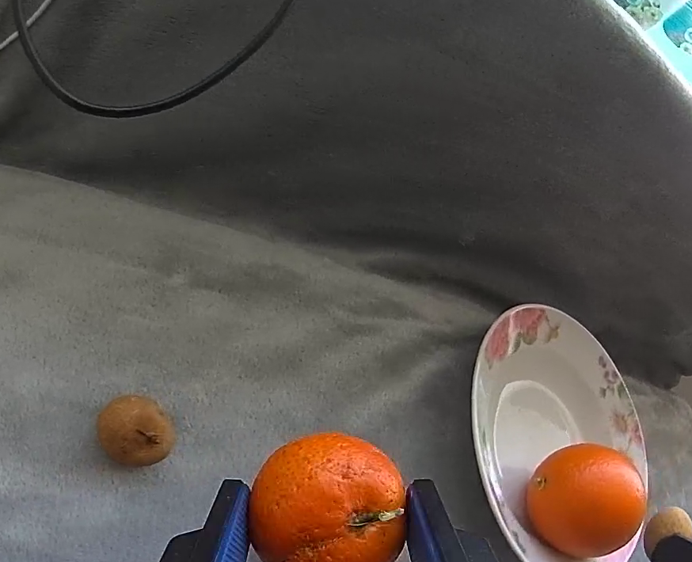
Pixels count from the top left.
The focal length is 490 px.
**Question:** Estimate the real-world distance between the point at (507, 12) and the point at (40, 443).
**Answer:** 26.0cm

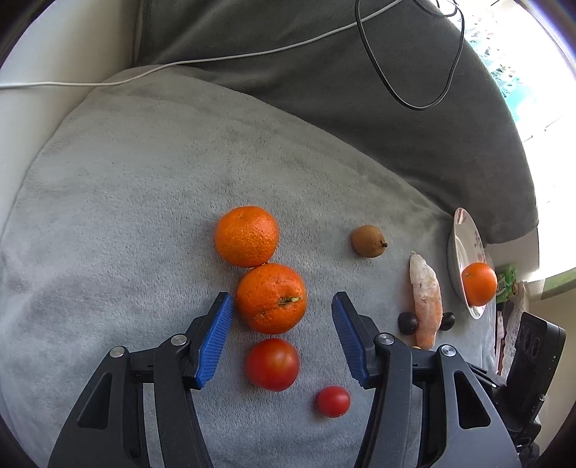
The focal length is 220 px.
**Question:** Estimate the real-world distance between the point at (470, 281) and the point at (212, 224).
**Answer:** 32.8cm

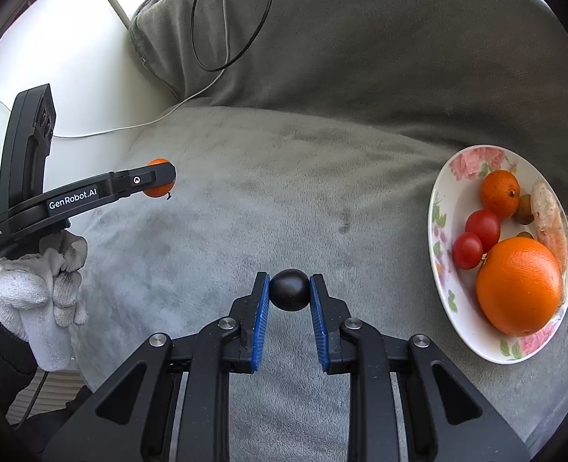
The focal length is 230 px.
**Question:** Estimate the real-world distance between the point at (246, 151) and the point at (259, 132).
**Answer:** 2.9cm

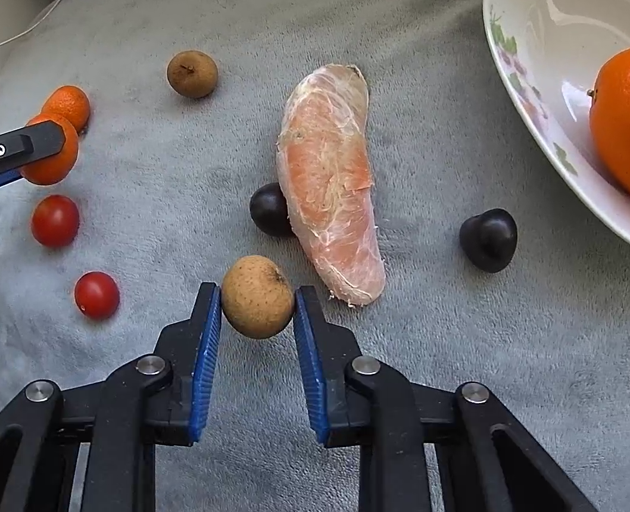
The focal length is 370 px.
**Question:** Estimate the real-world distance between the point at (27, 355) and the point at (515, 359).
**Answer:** 27.0cm

